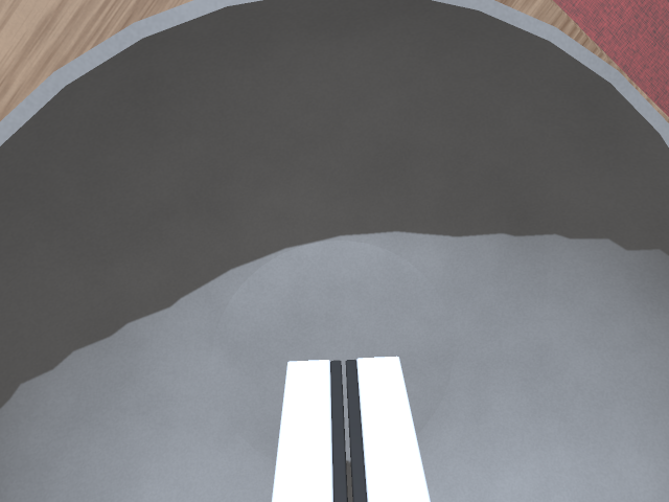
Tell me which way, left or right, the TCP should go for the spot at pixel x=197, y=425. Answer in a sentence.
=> For alignment with the spot at pixel x=197, y=425, the direction of travel is left.
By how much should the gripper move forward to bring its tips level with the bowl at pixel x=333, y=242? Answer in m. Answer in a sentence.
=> The along-axis distance from the fingertips to the bowl works out to 0.049 metres.
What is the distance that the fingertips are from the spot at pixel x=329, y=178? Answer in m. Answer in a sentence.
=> Distance from the claw tips to the spot at pixel x=329, y=178 is estimated at 0.059 metres.
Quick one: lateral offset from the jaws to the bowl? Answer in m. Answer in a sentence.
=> Measured left/right from the fingertips, the bowl sits 0.001 metres left.
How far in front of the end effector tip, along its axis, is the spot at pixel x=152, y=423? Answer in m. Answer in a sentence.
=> Along the tool axis, the spot at pixel x=152, y=423 sits beyond the tool tip by 0.013 metres.
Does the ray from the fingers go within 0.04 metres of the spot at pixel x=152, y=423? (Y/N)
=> N
